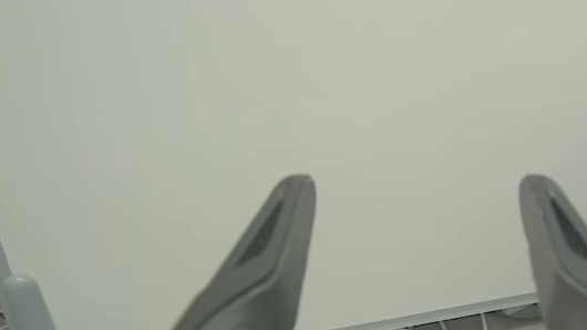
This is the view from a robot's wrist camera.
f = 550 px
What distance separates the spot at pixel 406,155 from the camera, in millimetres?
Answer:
710 millimetres
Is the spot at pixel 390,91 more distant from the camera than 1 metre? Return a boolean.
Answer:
false
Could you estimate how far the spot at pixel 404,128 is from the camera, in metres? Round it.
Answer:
0.70 metres
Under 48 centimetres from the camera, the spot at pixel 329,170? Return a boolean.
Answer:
false
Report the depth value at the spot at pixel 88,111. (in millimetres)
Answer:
702 millimetres
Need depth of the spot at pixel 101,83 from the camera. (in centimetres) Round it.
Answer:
69 centimetres
